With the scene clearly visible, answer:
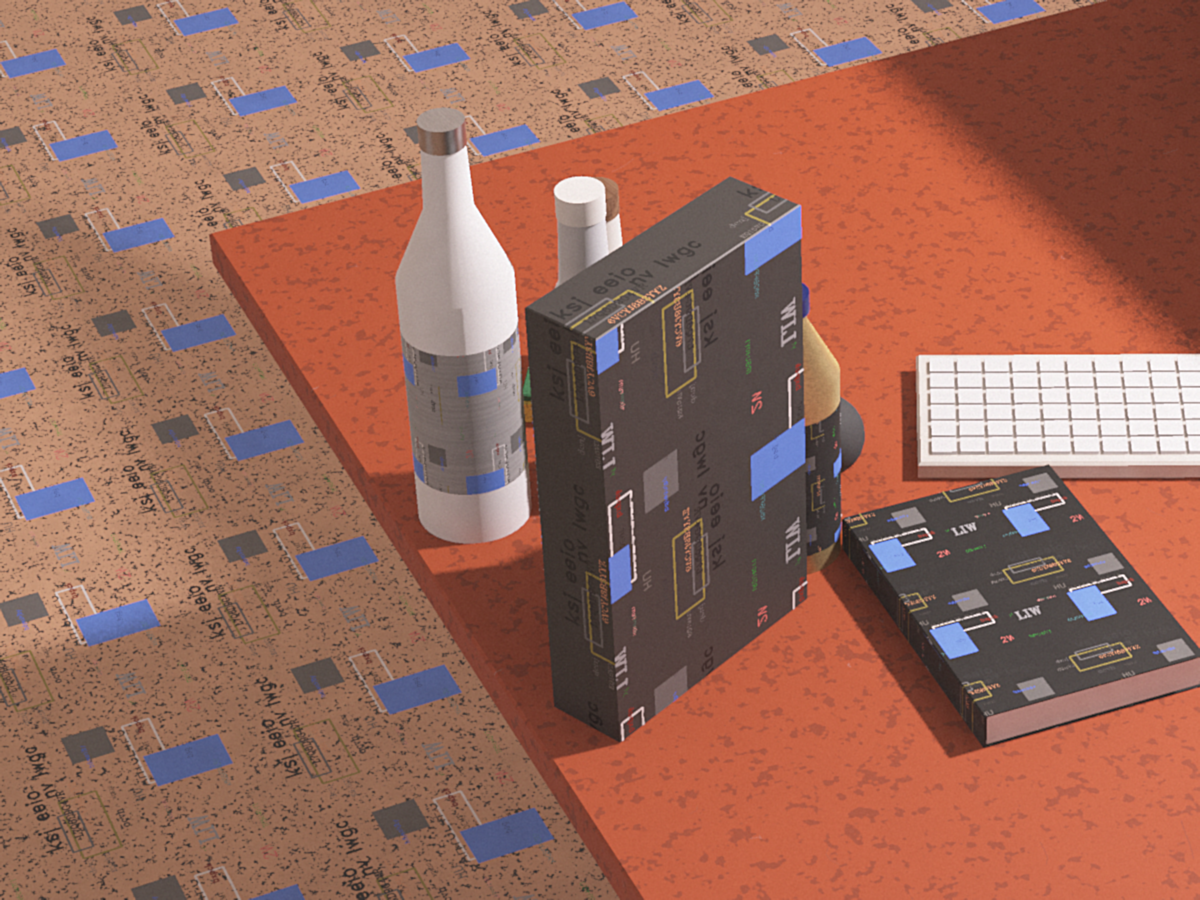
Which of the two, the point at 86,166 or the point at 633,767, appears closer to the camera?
the point at 633,767

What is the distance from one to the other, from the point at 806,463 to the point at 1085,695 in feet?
0.764

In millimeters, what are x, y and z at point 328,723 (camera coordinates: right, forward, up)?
(-259, 3228, -261)

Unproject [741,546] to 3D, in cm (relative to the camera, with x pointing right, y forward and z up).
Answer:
(8.7, 208.9, -6.0)

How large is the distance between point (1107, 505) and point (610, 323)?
48.1 cm

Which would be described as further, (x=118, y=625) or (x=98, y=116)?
(x=98, y=116)

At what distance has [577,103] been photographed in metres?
4.166

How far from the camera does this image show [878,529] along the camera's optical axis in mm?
2188

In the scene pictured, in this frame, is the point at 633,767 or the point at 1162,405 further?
the point at 1162,405

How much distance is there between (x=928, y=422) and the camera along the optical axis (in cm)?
230.1

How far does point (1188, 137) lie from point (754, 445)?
0.706 metres

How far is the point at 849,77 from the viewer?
271.7cm

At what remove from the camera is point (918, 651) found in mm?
2119

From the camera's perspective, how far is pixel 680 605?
2.061 m

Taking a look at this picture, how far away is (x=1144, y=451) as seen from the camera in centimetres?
225.8

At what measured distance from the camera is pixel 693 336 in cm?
196.5

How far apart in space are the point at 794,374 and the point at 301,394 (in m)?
0.492
